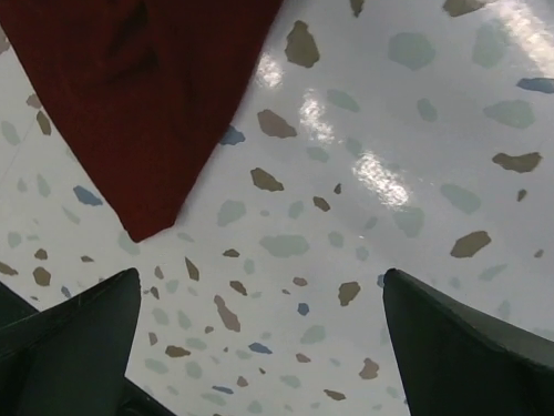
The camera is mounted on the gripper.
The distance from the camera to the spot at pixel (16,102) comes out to 24.3cm.
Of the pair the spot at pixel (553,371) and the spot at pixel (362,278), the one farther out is the spot at pixel (362,278).
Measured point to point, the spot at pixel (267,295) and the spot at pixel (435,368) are 17.2cm apart.
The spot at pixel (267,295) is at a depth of 26.8cm.
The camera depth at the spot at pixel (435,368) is 10.3cm.
